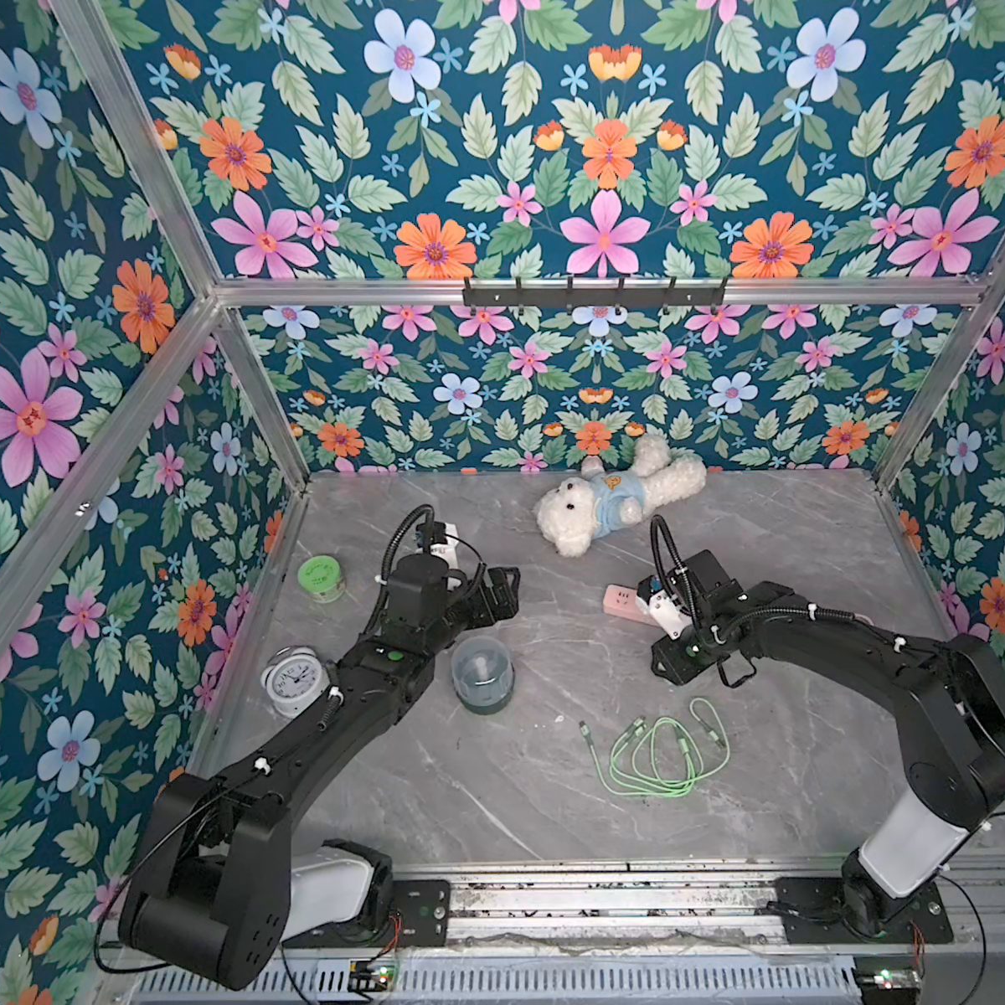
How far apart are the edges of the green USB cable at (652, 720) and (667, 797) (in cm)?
10.5
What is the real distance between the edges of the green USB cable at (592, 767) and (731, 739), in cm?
20.0
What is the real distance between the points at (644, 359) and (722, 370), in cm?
14.2
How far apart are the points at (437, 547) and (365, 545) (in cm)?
42.9
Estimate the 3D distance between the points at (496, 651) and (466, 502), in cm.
38.9
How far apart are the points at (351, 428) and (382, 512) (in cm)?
17.0
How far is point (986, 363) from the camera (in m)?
0.985
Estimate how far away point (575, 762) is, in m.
0.873
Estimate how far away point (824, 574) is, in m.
1.079
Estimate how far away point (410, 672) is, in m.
0.620
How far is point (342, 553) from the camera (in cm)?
111.2
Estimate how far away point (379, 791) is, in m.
0.852
